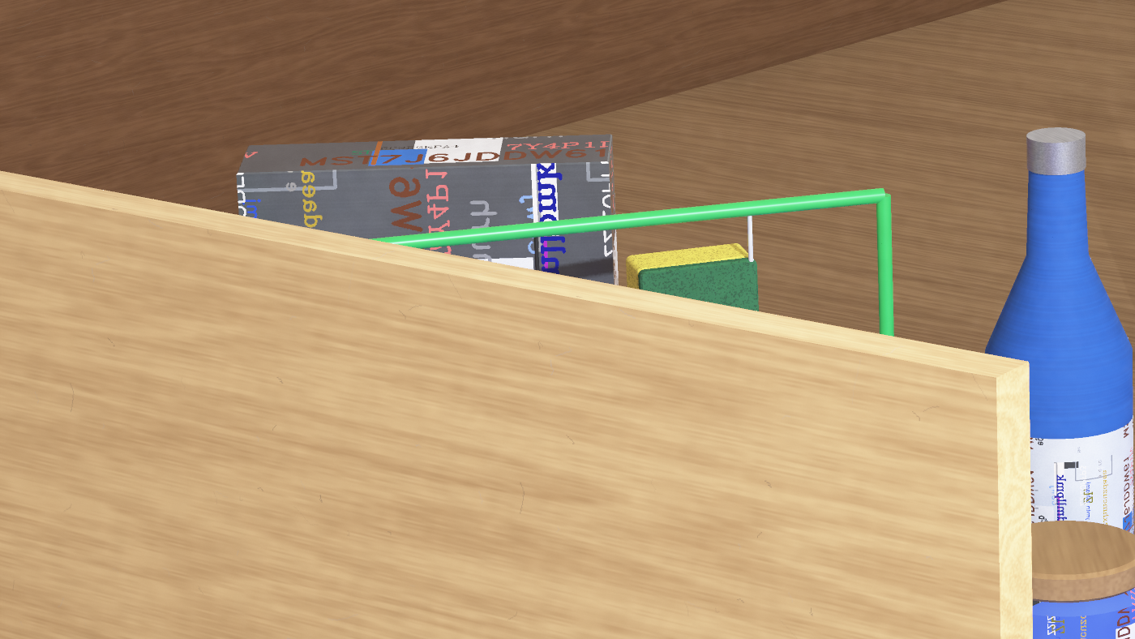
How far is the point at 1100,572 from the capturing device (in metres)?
2.290

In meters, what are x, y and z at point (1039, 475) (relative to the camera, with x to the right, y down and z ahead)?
(0.243, 0.080, 2.390)

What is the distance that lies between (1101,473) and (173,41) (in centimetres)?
377.2

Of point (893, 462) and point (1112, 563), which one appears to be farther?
point (1112, 563)

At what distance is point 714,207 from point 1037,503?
0.768 feet

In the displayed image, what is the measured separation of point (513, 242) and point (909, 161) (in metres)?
3.904

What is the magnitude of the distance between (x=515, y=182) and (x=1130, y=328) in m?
3.211

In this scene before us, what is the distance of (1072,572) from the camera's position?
7.514ft

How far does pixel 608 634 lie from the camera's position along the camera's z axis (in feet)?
5.516

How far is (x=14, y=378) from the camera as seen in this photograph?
1843 mm

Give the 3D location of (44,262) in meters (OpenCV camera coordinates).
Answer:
(-0.204, -0.022, 1.815)

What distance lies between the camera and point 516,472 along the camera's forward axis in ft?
5.539

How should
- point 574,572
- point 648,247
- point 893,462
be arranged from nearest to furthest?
1. point 893,462
2. point 574,572
3. point 648,247

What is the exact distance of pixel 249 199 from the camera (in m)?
2.431

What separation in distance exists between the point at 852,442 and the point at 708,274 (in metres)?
0.762

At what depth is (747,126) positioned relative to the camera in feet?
21.360

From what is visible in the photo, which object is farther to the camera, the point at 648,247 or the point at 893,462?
the point at 648,247

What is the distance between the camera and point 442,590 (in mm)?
1727

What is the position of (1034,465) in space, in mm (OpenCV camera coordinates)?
(240, 75, 2389)

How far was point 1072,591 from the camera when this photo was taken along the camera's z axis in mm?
2289

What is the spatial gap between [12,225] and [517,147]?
0.662 m

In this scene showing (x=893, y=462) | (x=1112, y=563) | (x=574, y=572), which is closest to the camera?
(x=893, y=462)

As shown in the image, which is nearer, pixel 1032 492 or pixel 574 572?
pixel 574 572
